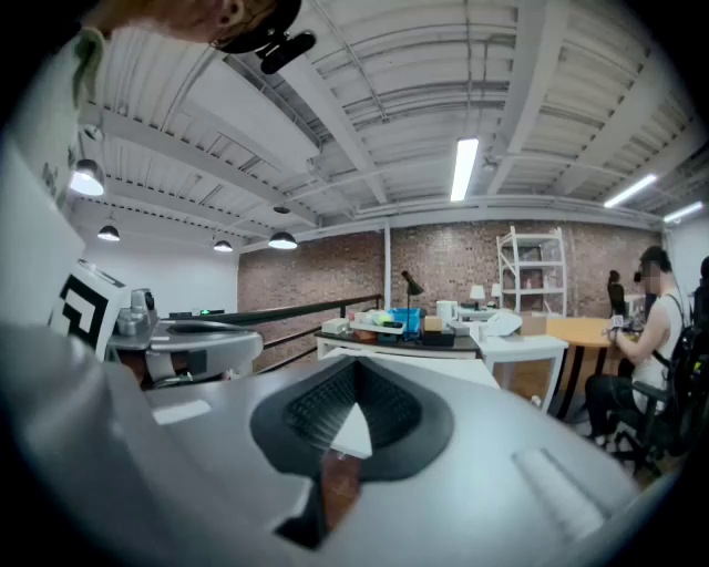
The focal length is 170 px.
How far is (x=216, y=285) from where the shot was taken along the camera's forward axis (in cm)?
454.5

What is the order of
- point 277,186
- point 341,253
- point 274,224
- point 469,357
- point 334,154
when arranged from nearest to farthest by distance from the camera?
point 469,357 → point 334,154 → point 277,186 → point 341,253 → point 274,224

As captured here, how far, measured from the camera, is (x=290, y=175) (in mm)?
2343

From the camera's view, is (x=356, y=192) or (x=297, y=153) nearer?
(x=297, y=153)

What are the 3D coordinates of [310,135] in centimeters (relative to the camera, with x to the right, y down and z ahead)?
(-51.2, -152.5, 146.0)

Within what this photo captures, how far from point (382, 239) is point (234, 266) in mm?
5244

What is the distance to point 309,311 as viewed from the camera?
1329mm

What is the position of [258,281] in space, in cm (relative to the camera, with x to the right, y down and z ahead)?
(-318.4, 19.1, 489.4)

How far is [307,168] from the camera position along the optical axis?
6.041 ft

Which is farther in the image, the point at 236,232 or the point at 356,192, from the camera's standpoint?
the point at 236,232

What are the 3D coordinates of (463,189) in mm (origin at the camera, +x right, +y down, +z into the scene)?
(1325, -1079, 1751)

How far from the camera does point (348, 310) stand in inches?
138.45

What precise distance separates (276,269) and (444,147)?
15.570 ft

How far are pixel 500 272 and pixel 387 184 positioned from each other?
2.462 metres

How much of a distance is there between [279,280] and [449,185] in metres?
4.634

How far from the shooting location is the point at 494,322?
1138 millimetres

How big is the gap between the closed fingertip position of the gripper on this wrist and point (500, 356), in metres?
1.065

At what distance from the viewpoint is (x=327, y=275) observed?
3.804 m

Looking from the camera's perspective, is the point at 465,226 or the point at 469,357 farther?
the point at 465,226

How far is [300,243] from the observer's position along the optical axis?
4214 millimetres

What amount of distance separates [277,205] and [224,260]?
400.0cm

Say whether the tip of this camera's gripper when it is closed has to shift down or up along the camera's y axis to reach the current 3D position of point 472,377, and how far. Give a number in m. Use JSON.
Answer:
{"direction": "down", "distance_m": 0.347}

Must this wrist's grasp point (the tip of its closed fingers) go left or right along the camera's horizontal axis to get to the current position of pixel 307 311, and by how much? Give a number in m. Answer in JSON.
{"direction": "left", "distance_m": 0.402}

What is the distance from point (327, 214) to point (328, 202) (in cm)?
62.0

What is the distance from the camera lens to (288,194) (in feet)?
9.475

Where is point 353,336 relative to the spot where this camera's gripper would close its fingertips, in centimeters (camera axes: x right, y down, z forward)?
(-2.2, 40.2, 110.9)

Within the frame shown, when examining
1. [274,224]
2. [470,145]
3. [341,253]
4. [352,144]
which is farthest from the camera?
[274,224]
